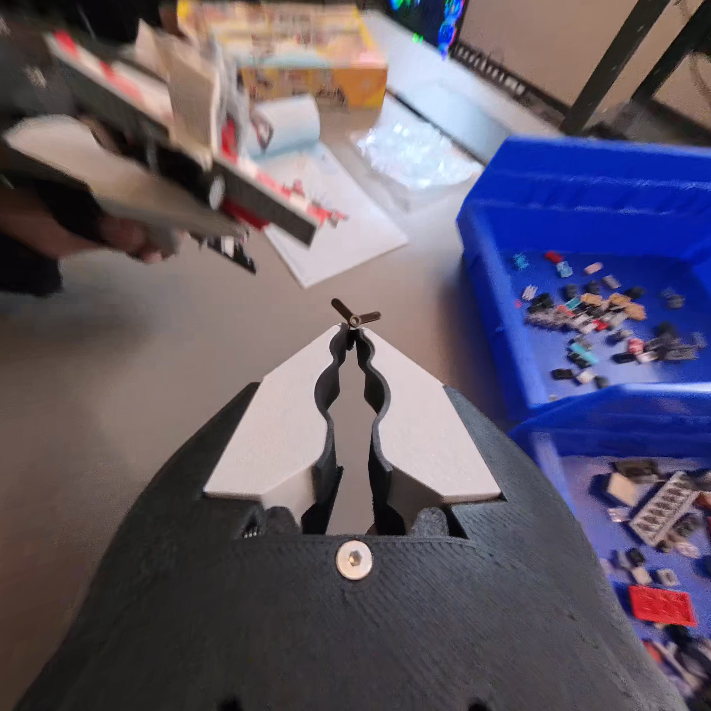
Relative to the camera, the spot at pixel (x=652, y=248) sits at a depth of 33 centimetres.
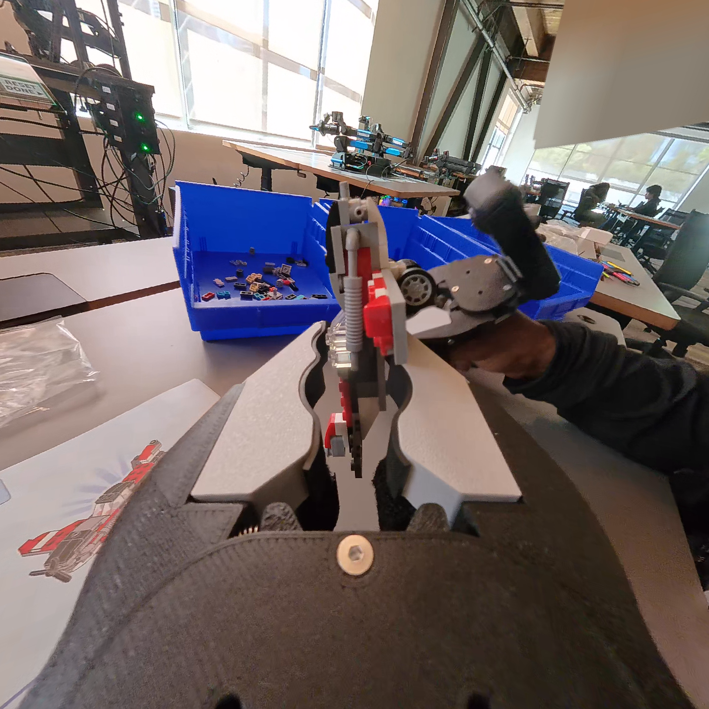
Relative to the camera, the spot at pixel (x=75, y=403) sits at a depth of 23 centimetres.
